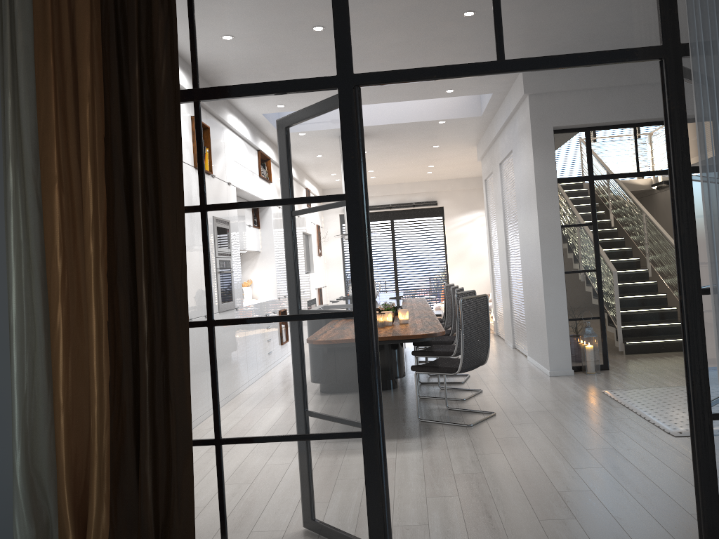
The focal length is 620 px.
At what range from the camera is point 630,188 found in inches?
484

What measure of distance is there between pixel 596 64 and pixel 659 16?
33 cm

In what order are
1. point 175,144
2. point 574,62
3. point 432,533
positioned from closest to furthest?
1. point 175,144
2. point 574,62
3. point 432,533

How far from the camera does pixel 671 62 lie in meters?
2.63

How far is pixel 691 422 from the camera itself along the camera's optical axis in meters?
2.61

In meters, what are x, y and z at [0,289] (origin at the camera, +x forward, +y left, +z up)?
(2.61, 1.51, -0.15)

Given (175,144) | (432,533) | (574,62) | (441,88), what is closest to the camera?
(175,144)

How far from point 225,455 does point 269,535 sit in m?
0.40

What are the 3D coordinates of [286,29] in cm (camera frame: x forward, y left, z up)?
(277, 33, 100)

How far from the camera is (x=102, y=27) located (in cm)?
254

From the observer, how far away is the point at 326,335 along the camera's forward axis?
2.72m

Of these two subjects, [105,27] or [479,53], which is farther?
[479,53]

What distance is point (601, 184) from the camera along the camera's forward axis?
11.2 metres

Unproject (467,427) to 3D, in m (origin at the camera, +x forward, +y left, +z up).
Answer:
(4.87, -0.85, -1.37)

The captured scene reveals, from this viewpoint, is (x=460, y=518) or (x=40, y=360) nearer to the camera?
(x=40, y=360)

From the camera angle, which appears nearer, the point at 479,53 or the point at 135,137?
the point at 135,137

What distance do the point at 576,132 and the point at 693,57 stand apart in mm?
4739

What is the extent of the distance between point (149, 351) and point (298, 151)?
105 centimetres

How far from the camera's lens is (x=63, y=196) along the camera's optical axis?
2.53 meters

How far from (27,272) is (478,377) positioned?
535cm

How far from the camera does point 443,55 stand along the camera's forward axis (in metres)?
2.71

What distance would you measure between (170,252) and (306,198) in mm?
650

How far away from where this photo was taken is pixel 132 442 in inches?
95.5
